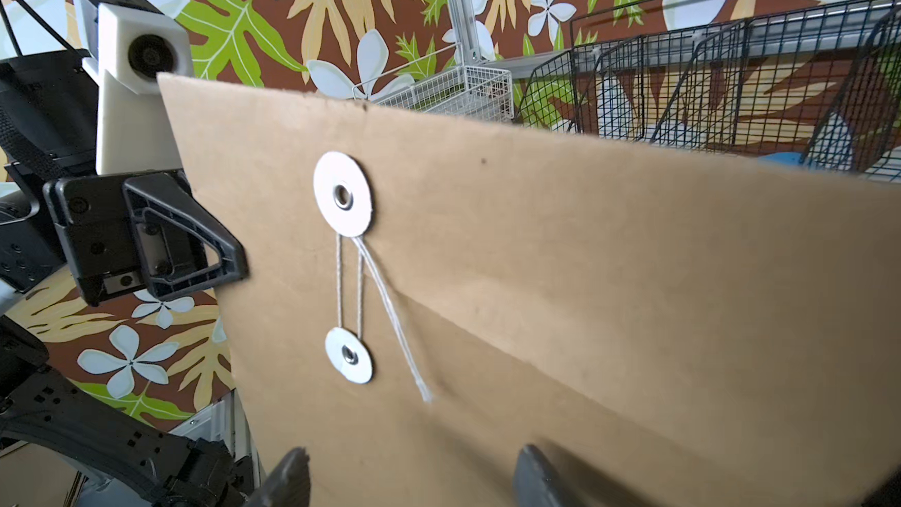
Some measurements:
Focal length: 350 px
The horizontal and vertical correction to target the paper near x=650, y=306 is 4.4 cm right and 5.3 cm up.
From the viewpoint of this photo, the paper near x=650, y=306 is 6.4 cm away.
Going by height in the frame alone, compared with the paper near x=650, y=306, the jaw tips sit lower.
